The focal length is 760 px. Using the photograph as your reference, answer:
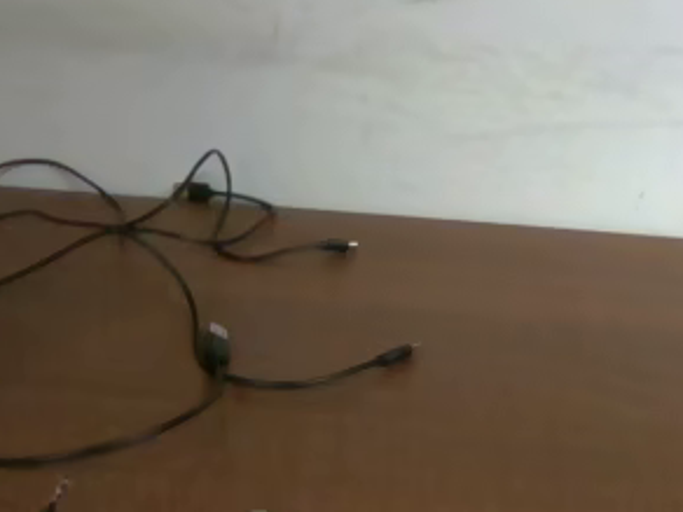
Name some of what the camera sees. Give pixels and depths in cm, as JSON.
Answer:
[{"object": "white wall", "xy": [630, 54], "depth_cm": 54.9}]

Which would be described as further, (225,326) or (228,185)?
(228,185)

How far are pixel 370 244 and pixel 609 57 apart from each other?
0.740 ft

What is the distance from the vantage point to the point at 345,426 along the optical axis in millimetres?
384

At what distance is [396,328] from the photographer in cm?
47.2

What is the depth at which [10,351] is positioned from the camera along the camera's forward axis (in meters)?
0.45

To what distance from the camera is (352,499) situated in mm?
339

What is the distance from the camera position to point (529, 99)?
0.58m

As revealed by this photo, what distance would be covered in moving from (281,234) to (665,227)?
0.31 m

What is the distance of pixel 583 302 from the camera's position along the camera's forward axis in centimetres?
49.9

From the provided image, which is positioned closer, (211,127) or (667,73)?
(667,73)

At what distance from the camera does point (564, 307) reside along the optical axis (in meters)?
0.49

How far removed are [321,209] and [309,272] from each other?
11.7 cm

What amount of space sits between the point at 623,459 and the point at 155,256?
0.35 meters

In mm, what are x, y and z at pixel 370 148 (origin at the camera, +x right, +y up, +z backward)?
(25, 85, -616)

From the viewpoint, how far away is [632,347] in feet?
1.48

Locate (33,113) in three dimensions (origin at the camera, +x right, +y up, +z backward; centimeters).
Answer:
(-24.2, 11.3, -65.5)

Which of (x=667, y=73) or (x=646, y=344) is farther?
(x=667, y=73)
